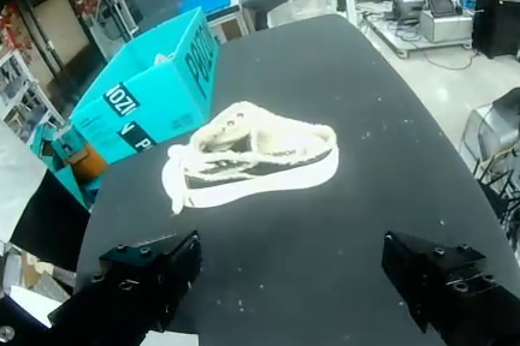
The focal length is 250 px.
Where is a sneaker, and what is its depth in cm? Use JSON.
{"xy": [256, 163], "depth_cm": 29.1}
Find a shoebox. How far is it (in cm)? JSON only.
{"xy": [153, 94], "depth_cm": 39.9}
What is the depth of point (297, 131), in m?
0.341
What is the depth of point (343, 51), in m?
0.557
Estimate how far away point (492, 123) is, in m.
0.810
